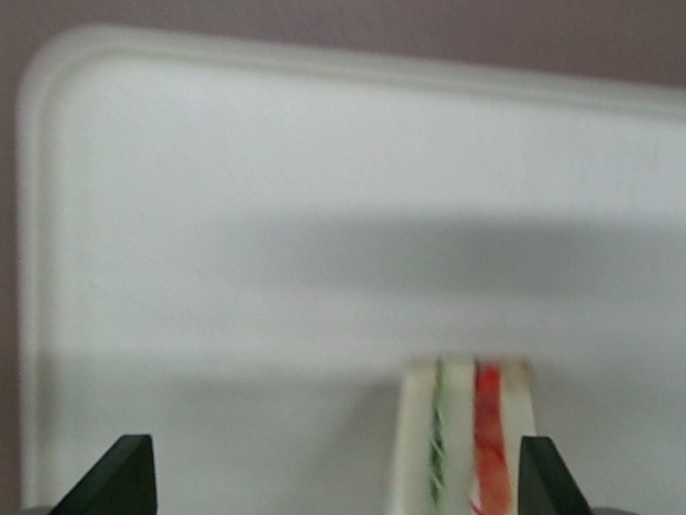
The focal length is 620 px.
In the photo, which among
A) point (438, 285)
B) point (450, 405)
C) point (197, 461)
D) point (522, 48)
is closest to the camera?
point (450, 405)

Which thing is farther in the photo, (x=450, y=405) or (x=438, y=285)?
(x=438, y=285)

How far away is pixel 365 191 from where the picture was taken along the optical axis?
236 mm

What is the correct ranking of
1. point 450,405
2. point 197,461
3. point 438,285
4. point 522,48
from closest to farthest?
point 450,405
point 522,48
point 438,285
point 197,461

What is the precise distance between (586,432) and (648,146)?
0.384 ft

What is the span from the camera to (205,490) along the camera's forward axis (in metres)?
0.266

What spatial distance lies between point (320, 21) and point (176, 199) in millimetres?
86

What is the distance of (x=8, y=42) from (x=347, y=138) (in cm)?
13.0

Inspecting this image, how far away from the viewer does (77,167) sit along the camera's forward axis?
0.791 ft

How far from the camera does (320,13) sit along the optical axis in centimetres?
22.4

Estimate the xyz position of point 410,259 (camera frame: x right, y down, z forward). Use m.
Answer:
(0.026, 0.001, 0.240)

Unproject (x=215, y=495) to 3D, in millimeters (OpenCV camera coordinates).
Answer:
(-53, 100, 266)

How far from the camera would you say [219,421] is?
0.851ft

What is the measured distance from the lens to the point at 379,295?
0.244 meters

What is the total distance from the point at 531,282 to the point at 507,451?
80 mm

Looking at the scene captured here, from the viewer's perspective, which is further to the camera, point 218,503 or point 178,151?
point 218,503

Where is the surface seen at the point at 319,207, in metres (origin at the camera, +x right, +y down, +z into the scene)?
(-0.009, -0.019, 0.239)

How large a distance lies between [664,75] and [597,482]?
6.47 inches

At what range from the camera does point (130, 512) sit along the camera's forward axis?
0.139 meters

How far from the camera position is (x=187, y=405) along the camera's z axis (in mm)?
259

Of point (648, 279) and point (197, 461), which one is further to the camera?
point (197, 461)

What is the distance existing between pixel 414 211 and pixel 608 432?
121mm

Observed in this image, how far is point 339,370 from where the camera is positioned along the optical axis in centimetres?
25.2
